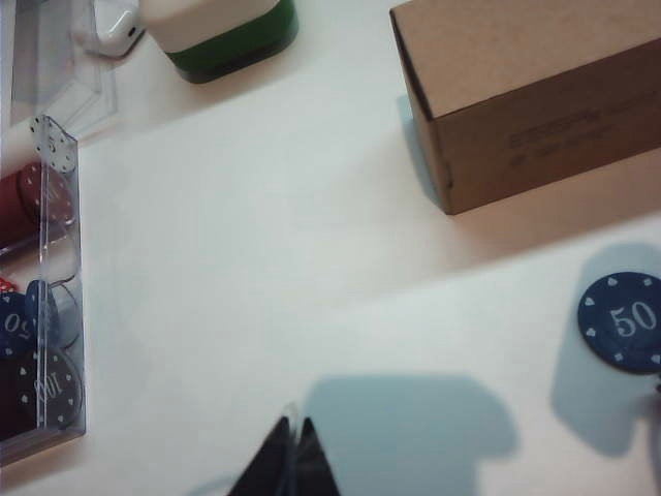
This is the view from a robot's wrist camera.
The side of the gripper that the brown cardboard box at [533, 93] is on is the right.
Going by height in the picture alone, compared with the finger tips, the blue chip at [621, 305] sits higher.
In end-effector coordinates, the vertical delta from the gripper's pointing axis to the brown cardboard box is 4.8 cm up.
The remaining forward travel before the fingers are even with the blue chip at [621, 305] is 8.4 cm.
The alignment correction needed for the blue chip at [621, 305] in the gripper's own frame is 11.6 cm right and 2.7 cm down.
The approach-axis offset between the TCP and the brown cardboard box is 10.4 cm.
